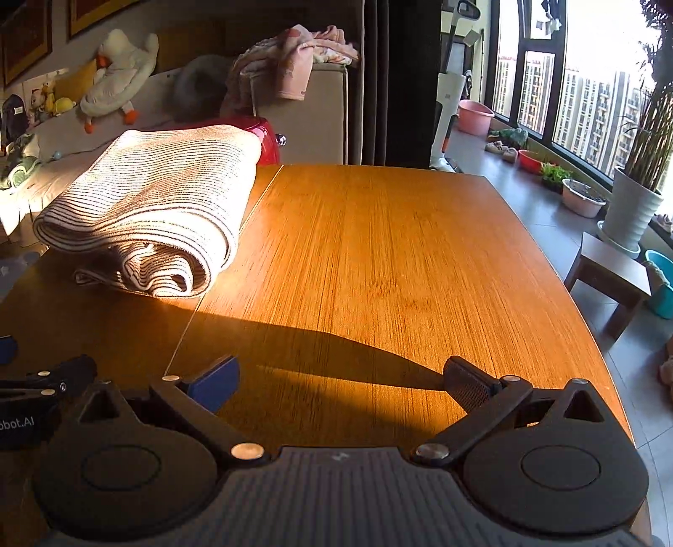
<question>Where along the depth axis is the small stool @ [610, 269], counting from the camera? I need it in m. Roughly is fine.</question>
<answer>0.74m</answer>
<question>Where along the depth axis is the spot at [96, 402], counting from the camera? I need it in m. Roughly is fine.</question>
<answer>0.06m</answer>
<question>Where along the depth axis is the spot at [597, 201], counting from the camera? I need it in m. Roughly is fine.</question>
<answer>1.41m</answer>
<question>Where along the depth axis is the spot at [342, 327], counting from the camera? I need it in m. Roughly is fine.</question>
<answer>0.18m</answer>
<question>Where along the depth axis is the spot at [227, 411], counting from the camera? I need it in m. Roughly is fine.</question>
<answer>0.14m</answer>
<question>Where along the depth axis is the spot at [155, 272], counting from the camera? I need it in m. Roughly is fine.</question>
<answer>0.17m</answer>
